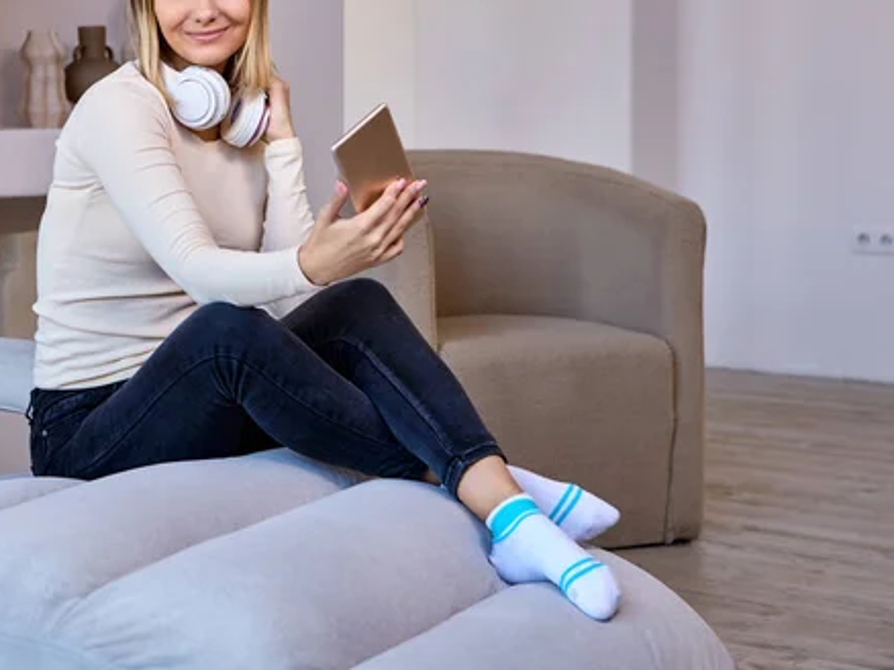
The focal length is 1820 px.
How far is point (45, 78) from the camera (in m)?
4.074
